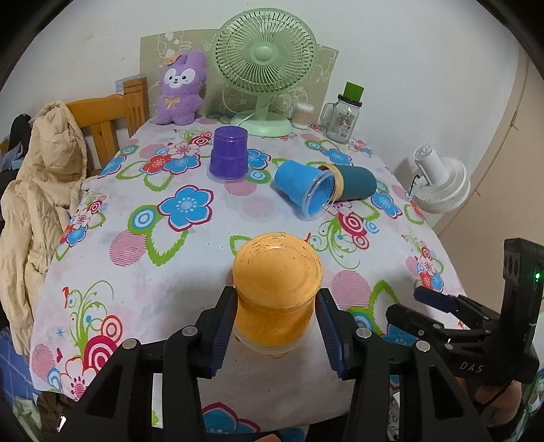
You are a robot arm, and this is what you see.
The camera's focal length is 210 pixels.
The distance between the lens and the purple plush is 389 millimeters.
Between the purple plush @ (x=184, y=77) and the white fan @ (x=446, y=189), the distance is 954 millimeters.
To fit around the blue cup @ (x=308, y=186), the fingers should spread 61 millimeters.
Looking at the green fan @ (x=267, y=63) and the white fan @ (x=446, y=189), the one further back is the white fan.
